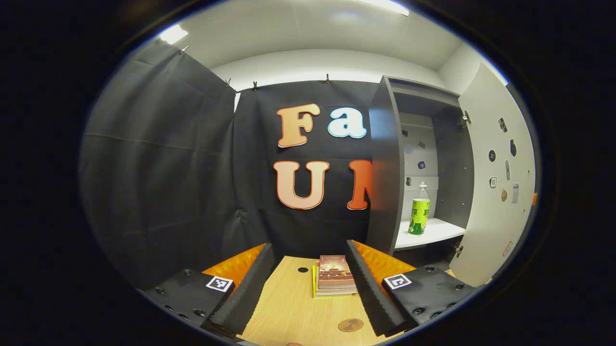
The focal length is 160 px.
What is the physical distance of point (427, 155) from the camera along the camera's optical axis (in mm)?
594

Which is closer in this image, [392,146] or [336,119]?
[392,146]

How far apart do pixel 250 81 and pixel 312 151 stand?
0.94 m

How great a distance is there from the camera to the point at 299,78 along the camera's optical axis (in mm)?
1040

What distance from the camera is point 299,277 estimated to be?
62.4cm

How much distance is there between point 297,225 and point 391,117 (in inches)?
32.19

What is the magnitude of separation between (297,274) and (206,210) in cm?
59.6

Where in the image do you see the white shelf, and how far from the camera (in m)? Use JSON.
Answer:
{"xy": [432, 232], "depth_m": 0.388}

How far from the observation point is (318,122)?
2.922ft

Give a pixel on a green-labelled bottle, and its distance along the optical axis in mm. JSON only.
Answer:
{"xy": [419, 210], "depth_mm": 374}

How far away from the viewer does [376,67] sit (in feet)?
3.47

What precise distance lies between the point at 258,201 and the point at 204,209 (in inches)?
15.30

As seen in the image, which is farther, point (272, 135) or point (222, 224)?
point (272, 135)

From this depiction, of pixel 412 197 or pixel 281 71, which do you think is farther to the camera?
pixel 281 71

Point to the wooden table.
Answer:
(288, 307)

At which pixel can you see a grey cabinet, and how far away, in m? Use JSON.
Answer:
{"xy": [384, 163], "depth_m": 0.499}

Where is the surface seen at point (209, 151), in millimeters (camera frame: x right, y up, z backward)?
(-526, 145, -694)

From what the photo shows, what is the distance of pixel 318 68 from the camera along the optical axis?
3.534 feet

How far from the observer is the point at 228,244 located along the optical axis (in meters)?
0.74

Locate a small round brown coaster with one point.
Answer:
(350,325)

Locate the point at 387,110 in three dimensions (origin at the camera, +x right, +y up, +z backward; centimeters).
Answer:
(26.7, 24.4, -42.0)

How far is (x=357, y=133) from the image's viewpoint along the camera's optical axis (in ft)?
2.74
